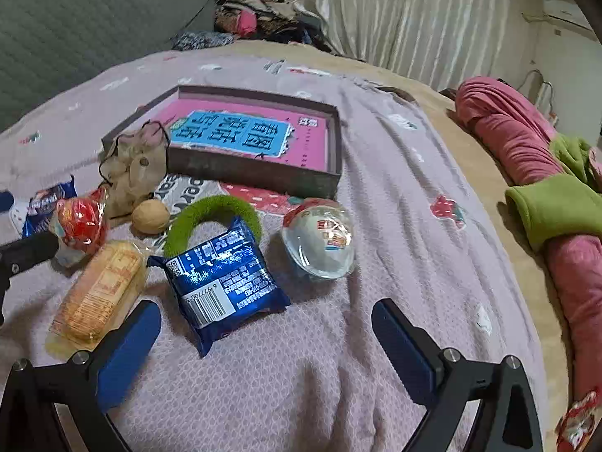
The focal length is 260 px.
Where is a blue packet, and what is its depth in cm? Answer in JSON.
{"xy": [220, 281], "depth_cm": 14.3}
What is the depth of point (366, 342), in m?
0.15
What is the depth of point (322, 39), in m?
1.81
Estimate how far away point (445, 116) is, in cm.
68.1
